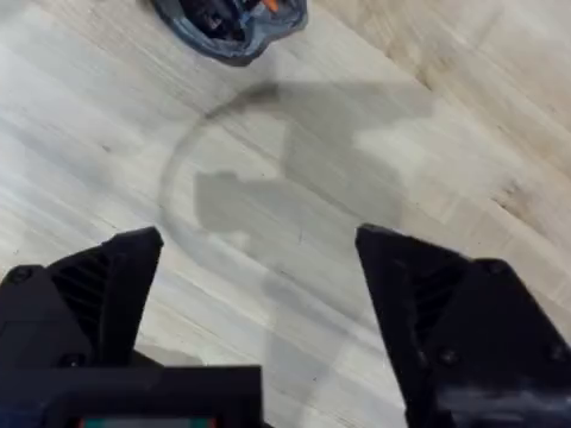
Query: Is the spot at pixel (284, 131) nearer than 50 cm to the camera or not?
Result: yes
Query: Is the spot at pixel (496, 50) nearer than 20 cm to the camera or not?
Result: no
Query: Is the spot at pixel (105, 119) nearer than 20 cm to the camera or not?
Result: no
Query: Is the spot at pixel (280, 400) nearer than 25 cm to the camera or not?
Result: no
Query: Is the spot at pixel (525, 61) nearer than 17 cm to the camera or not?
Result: no
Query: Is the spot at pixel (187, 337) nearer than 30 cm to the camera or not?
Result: no
